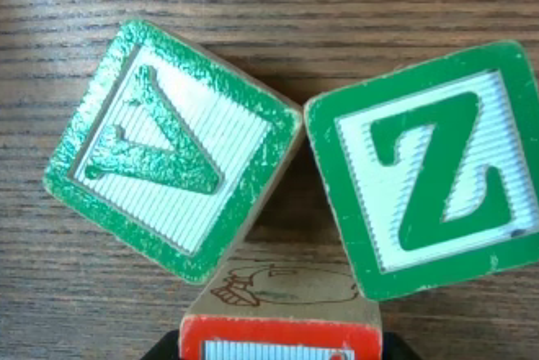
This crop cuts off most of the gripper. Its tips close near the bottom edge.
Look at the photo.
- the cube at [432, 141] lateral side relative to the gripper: Right
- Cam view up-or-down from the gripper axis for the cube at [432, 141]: Up
